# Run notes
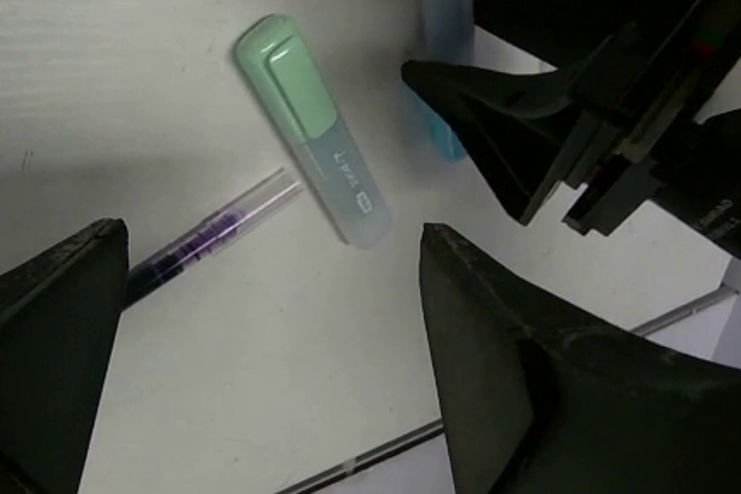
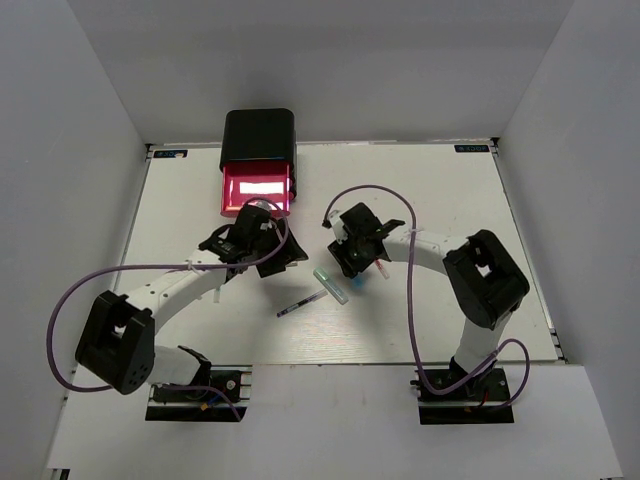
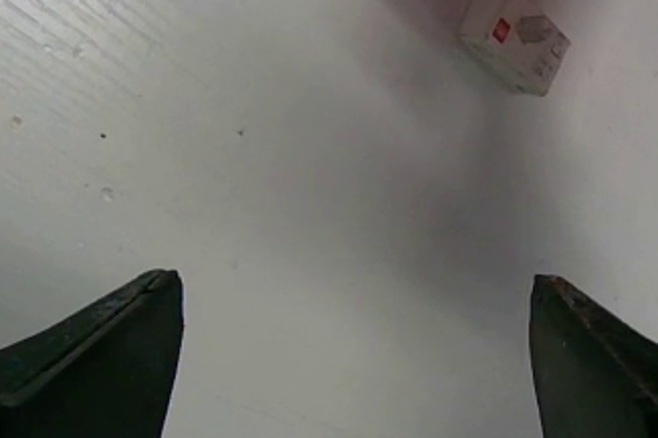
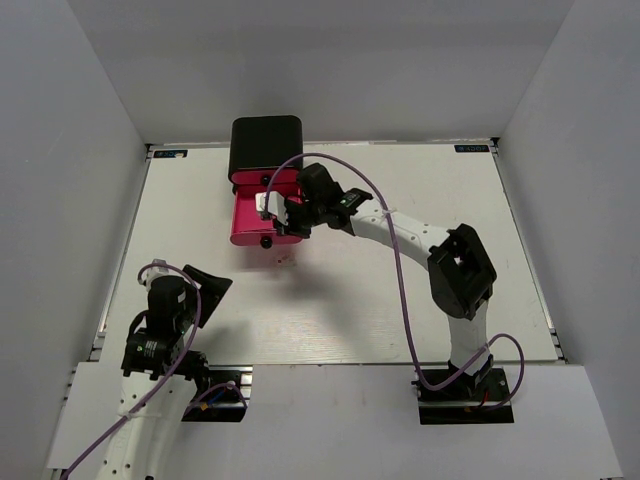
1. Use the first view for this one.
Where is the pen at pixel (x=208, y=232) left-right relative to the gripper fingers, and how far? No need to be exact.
Left: 3 centimeters.
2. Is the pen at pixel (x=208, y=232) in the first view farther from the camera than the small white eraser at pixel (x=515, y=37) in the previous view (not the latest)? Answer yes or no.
No.
